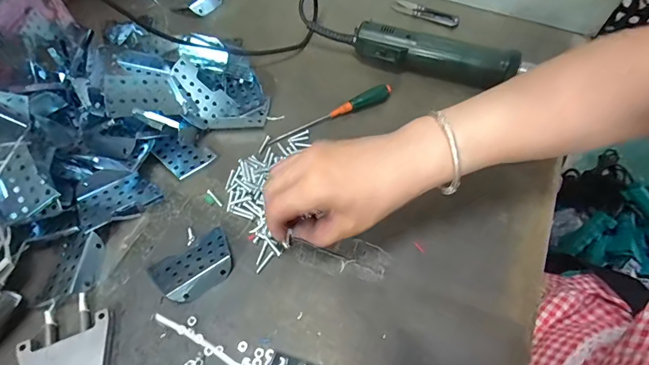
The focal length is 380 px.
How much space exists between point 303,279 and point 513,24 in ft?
1.46

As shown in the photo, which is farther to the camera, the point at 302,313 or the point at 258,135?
the point at 258,135

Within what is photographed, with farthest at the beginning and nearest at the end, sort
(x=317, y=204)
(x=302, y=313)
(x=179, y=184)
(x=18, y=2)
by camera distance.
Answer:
(x=18, y=2) → (x=179, y=184) → (x=302, y=313) → (x=317, y=204)

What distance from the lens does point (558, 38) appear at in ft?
1.67

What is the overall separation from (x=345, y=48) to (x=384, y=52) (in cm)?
6.0

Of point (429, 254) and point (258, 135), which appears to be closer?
point (429, 254)

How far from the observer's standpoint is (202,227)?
1.173 ft

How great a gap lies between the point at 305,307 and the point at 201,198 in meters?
0.15

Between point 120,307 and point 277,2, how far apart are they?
1.441 feet

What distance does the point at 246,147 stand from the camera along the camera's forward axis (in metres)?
0.41

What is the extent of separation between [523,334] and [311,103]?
31.8cm

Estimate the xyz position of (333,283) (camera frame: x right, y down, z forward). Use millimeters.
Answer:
(8, 87, 330)

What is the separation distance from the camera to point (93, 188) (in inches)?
14.35

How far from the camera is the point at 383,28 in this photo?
17.71 inches

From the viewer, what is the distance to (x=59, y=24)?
0.47 m

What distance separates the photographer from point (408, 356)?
303 millimetres

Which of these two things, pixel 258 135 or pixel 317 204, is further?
pixel 258 135

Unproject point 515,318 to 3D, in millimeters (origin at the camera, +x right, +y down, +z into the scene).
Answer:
(158, 112, 315)

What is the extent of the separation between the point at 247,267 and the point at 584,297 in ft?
1.09

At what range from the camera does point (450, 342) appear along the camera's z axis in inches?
12.07

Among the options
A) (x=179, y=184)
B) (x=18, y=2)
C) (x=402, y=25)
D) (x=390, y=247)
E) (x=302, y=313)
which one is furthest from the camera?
(x=402, y=25)

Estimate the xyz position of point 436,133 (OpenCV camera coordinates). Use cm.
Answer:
(8.3, -3.6, 28.5)

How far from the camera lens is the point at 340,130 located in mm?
420
